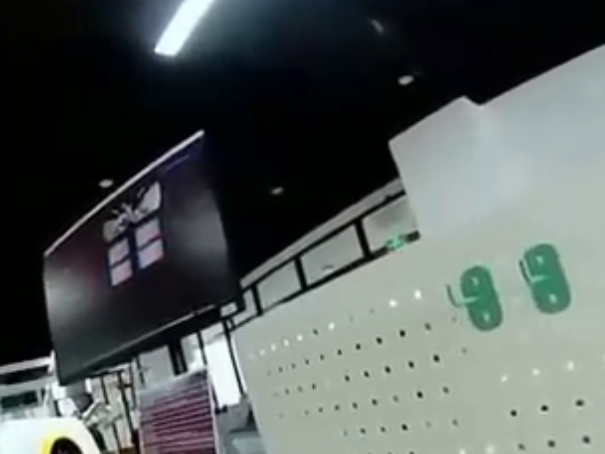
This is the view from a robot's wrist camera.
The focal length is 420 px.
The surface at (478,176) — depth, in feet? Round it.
9

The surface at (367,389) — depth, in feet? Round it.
1

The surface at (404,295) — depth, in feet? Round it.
1

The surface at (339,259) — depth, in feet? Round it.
15

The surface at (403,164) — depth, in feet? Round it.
10

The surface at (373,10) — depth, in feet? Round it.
8

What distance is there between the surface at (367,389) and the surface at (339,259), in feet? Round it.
14

